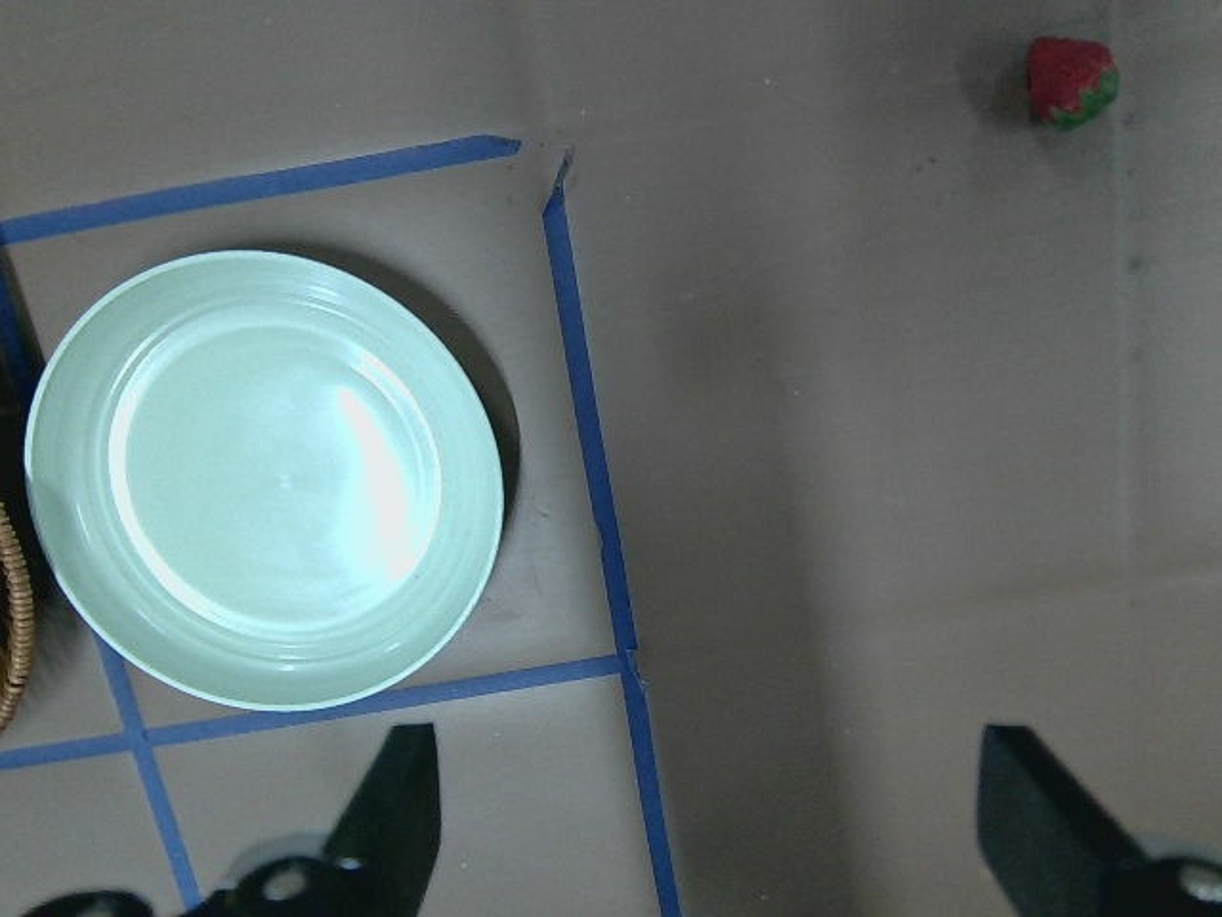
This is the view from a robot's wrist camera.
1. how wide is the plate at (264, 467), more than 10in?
nope
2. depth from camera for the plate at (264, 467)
roughly 39.3cm
